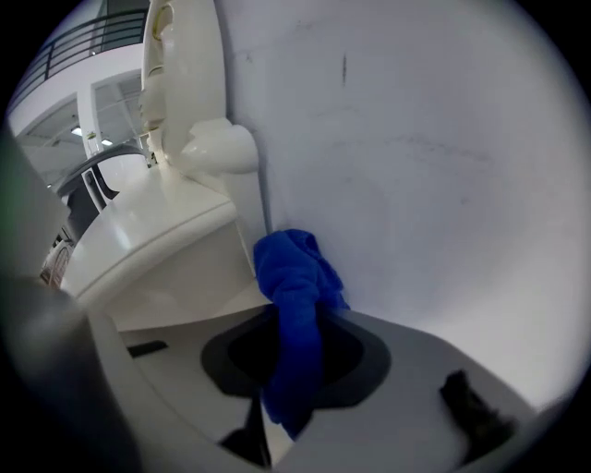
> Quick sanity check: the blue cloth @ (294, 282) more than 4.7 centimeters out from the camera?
yes
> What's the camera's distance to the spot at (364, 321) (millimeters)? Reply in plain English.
Along the camera's viewing axis, the spot at (364, 321) is 71 millimeters out.
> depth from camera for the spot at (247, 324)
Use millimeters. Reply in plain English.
Measured from the camera, the spot at (247, 324) is 67 millimeters away.
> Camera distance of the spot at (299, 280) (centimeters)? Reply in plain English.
The distance from the camera to the spot at (299, 280) is 9.4 centimeters.
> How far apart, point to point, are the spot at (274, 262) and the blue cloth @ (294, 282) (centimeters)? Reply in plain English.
The direct distance between the spot at (274, 262) and the blue cloth @ (294, 282) works out to 2.0 centimeters.
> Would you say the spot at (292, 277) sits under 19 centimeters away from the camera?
yes
